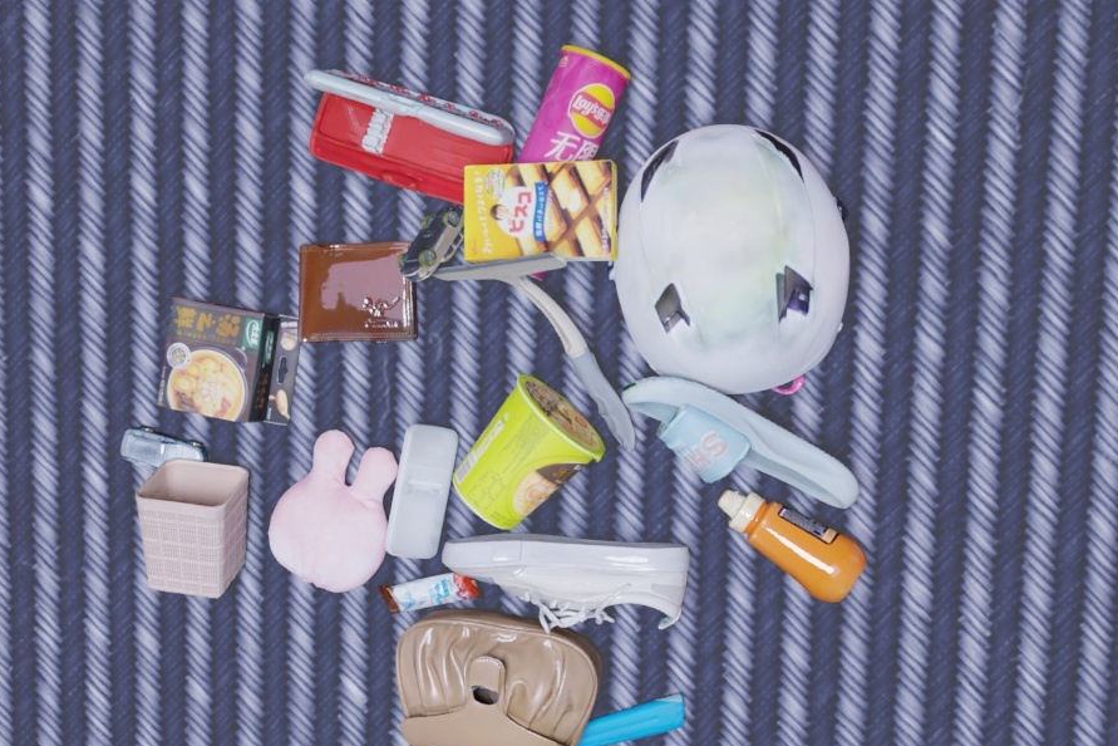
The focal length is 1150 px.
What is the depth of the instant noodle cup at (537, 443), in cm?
111.8
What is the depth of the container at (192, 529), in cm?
115.7
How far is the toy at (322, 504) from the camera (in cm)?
116.5
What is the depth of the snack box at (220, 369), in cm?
117.1
